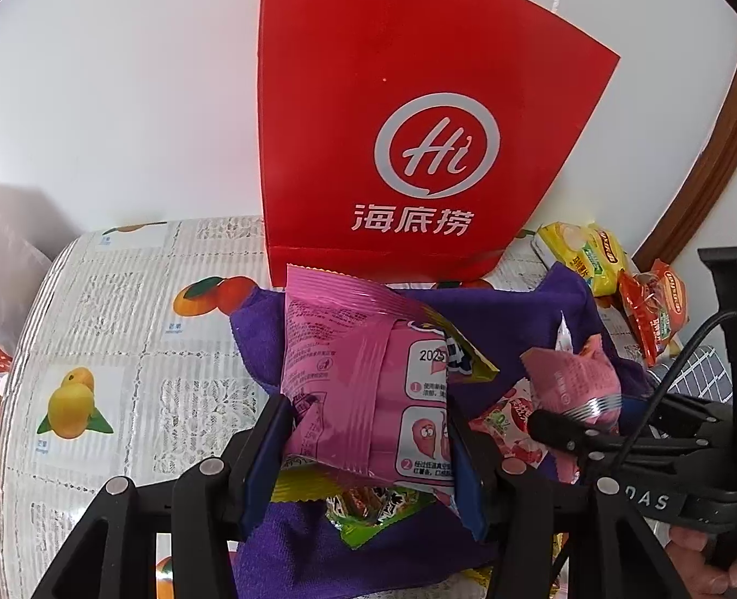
### What is the distance between the point at <476, 74> and the point at <491, 81>, measured point to point?
A. 43 mm B. 11 mm C. 22 mm
B

### Out of the point at <372, 47> and the point at <315, 97>, which one is the farther away?
A. the point at <315, 97> B. the point at <372, 47>
A

### Any idea how far the point at <193, 358> is from the point at <372, 47>?
A. 472 mm B. 1747 mm C. 246 mm D. 908 mm
C

### What is the distance between the camera and the point at <476, 74>?
A. 151 mm B. 1289 mm C. 308 mm D. 631 mm
A

### Depth of the point at <491, 81> from the viewer?
A. 155 mm B. 91 mm
A

### I wonder if the point at <193, 358> is further away from the camera than the point at <389, 86>.
A. No B. Yes
B

### Find the depth of the point at <418, 554>.
A. 65 mm B. 157 mm C. 101 mm
B

